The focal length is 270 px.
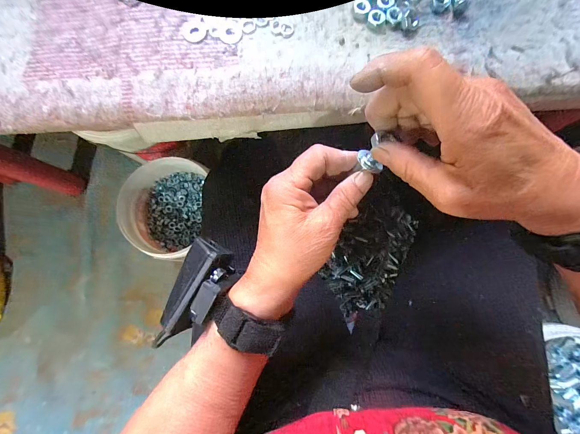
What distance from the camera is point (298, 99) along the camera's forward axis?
246 millimetres

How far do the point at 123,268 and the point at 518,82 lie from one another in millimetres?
869

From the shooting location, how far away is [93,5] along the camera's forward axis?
0.874 ft

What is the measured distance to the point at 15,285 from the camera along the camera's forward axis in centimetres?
71.9

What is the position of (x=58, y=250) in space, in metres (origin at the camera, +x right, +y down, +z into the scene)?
(-0.625, 0.089, 0.731)

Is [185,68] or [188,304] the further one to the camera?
[185,68]

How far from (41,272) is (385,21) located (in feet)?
3.112

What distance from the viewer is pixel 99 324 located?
715 millimetres

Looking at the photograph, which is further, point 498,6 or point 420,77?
point 498,6

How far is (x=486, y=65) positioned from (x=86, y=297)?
0.928m

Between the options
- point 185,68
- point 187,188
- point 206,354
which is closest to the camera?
point 206,354

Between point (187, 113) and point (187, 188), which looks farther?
point (187, 188)

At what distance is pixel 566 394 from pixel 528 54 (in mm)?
531

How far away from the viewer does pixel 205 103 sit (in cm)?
24.7

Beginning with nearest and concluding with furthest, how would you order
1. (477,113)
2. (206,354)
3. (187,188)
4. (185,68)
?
(477,113) < (206,354) < (185,68) < (187,188)

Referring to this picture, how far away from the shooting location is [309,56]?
25.0cm

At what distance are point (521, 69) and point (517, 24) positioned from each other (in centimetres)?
5.2

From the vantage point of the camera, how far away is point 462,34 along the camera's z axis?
0.256m

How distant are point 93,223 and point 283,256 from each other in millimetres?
771

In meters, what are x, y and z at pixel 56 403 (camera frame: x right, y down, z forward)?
(-0.584, 0.468, 0.677)

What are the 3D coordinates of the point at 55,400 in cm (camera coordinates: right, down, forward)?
(-58.7, 46.0, 67.7)

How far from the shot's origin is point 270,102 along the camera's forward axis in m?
0.246

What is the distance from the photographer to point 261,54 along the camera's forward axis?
250 mm
